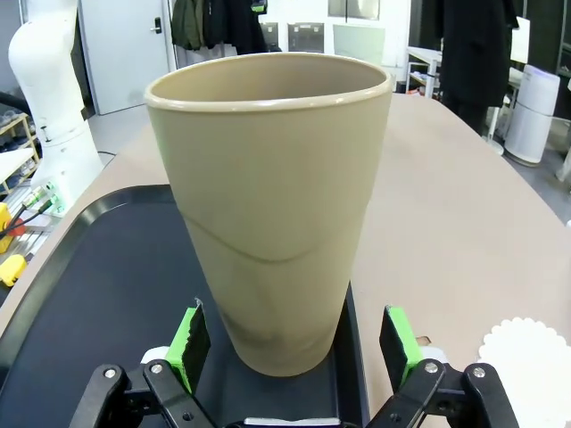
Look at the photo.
greater camera distance (the bare coaster at (528, 361), the surface at (69, 413)) ... bare coaster at (528, 361)
the surface at (70, 413) vs the surface at (263, 166) closest ... surface at (263, 166)
distance from camera to the surface at (353, 412) (m) ... 0.149
distance camera to the surface at (466, 34) (m) ... 1.425
nearer to lens (the surface at (568, 176) / the surface at (328, 66)) ... surface at (328, 66)
range the bare coaster at (528, 361) to the surface at (568, 176) (m) ... 3.010
